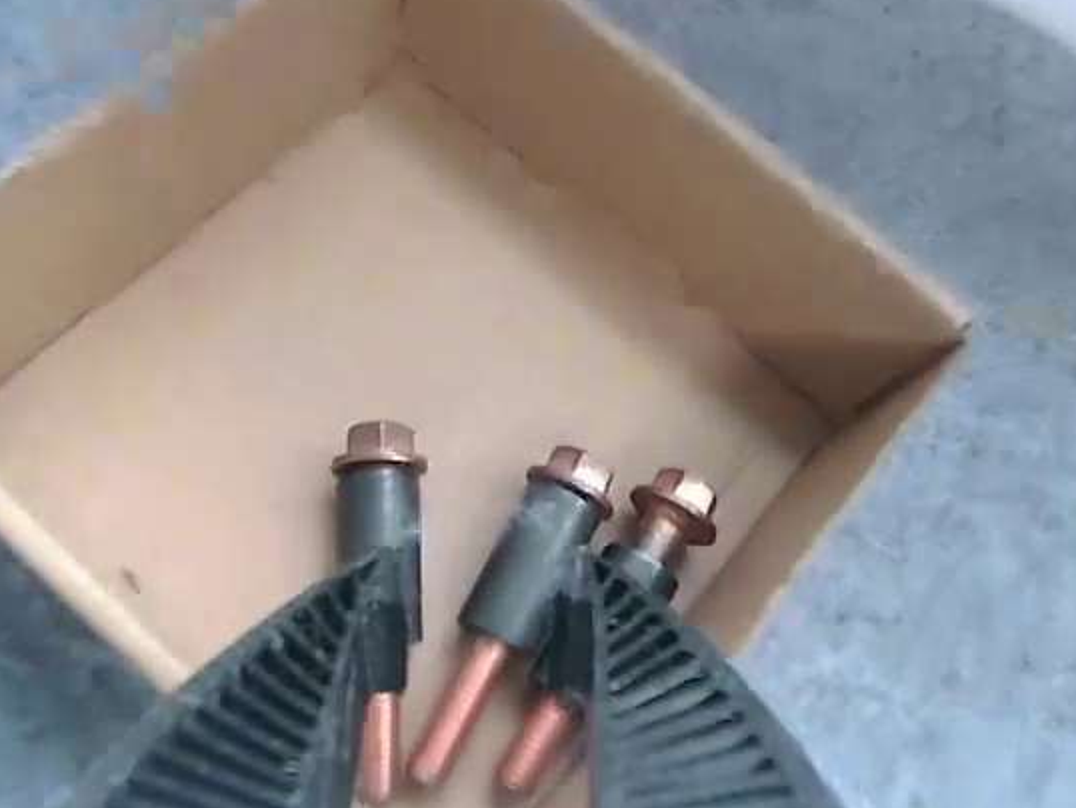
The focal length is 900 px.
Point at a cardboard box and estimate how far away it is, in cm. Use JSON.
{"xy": [417, 197], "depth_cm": 23.0}
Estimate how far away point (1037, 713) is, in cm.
20.6
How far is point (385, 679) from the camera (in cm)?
11.5
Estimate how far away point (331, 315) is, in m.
0.217
